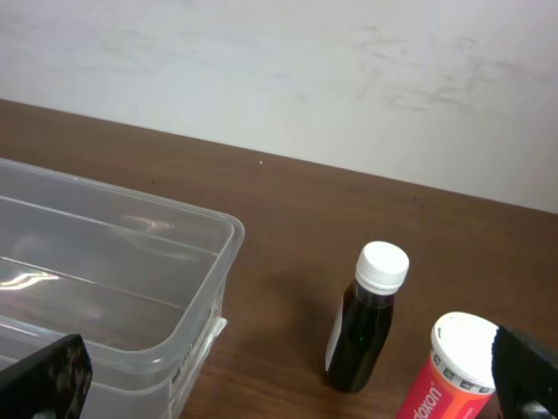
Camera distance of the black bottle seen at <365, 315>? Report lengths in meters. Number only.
0.243
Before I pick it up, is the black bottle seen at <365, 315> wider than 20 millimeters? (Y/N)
Y
